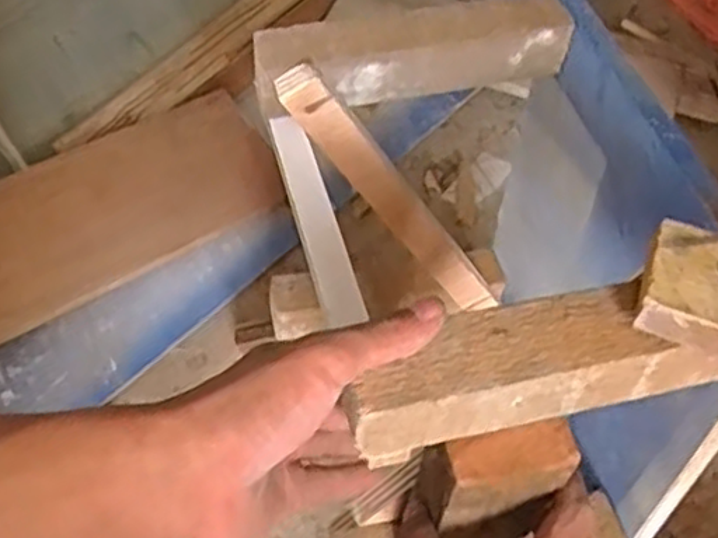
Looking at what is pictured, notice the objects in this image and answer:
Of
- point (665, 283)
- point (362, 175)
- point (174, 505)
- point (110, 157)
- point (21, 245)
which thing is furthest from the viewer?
point (110, 157)

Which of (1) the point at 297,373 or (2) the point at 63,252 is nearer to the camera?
(1) the point at 297,373

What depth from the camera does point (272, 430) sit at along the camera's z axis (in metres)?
0.320

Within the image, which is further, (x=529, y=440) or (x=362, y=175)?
(x=362, y=175)

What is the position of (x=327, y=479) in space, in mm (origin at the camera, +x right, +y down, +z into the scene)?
(-15, 102, 409)

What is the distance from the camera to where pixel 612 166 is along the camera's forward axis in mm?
517

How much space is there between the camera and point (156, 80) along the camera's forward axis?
0.909 meters

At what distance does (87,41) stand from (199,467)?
691 millimetres

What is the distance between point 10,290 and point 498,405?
52.5 cm

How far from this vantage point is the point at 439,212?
2.912ft

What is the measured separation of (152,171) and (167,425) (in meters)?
0.580

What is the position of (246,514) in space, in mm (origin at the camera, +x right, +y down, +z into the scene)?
(-44, 95, 329)

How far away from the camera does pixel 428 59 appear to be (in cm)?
52.2

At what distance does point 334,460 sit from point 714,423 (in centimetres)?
20.4

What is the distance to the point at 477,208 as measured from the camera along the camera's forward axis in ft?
2.935

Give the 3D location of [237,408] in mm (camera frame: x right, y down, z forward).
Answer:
(-45, 52, 317)

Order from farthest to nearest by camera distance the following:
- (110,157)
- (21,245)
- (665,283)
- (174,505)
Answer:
(110,157)
(21,245)
(665,283)
(174,505)

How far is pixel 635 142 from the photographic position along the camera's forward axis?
486 mm

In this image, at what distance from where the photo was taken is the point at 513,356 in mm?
367

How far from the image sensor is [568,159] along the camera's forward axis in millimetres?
586

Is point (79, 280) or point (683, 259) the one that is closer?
point (683, 259)

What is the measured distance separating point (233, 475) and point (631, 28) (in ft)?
3.000

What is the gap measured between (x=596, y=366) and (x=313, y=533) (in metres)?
0.370
